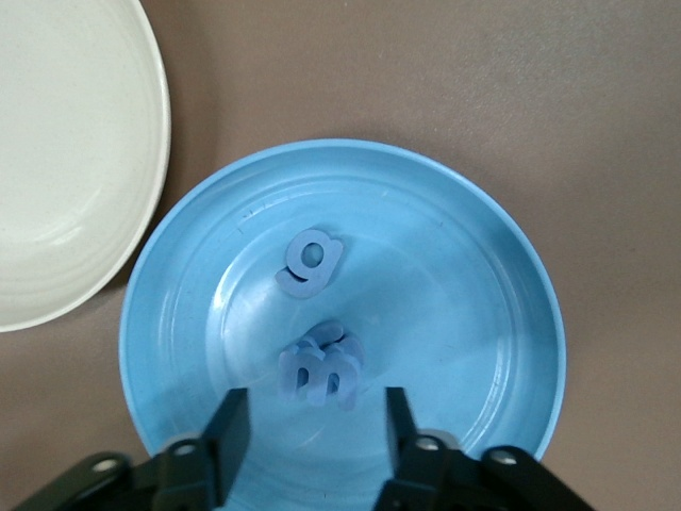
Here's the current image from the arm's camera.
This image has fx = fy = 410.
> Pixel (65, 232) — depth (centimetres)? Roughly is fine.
I'd say 21 centimetres.
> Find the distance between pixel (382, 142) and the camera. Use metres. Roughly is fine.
I'd estimate 0.19 metres.
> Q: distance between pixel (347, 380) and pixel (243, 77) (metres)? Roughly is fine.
My estimate is 0.15 metres.
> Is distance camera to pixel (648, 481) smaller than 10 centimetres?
no
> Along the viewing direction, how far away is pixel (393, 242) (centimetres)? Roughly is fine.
The camera is 19 centimetres from pixel (393, 242).
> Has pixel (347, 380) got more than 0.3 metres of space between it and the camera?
no
